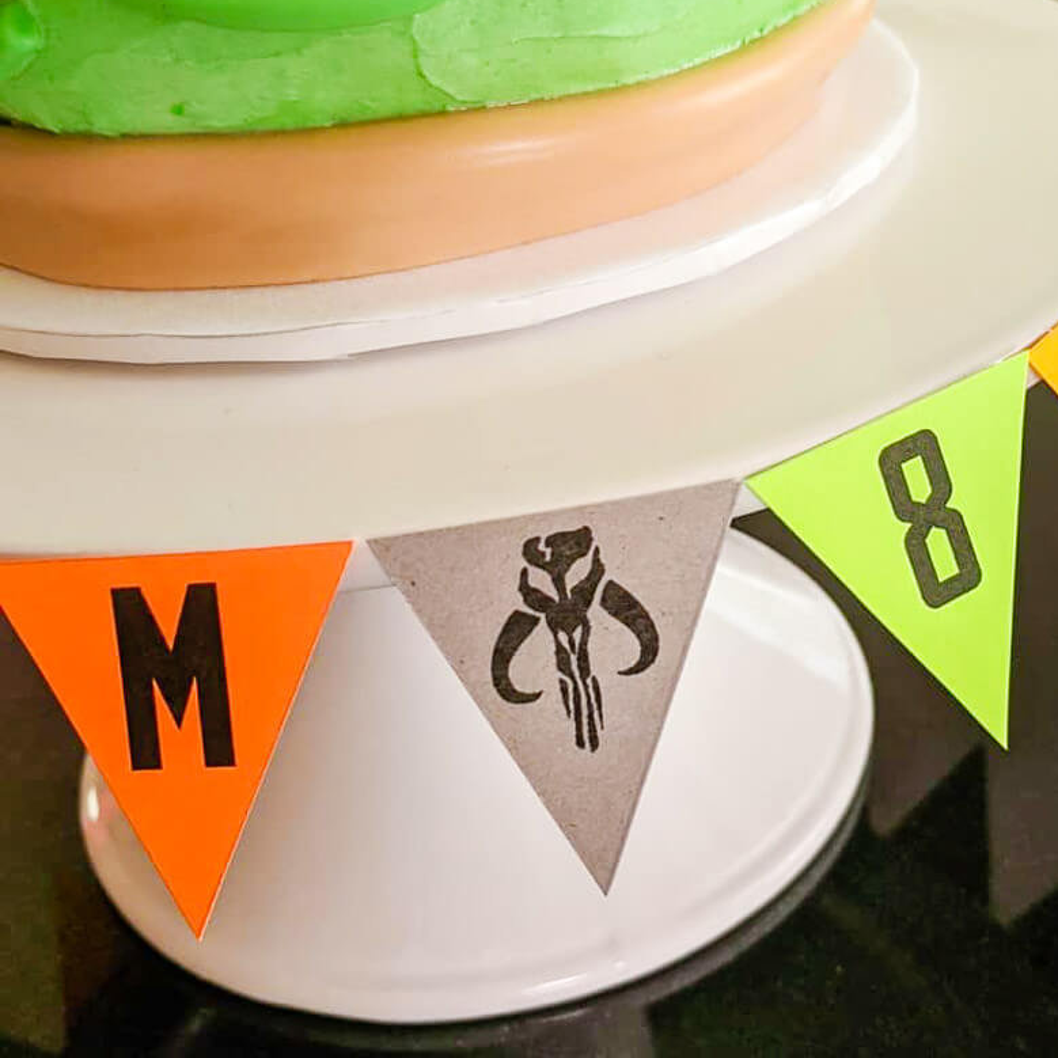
Question: Tell me the actual length of the triangular bunting flag seen at (572, 639).
a: 25 mm
b: 68 mm
c: 112 mm
d: 41 mm
Answer: b

Question: What's the real length of the cake stand pedestal base, longest dimension?
a: 168 mm
b: 61 mm
c: 120 mm
d: 85 mm
Answer: a

Question: What is the Euclidean distance between the cake stand pedestal base seen at (481, 856) and the triangular bunting flag seen at (572, 639)?
a: 117 mm
b: 77 mm
Answer: a

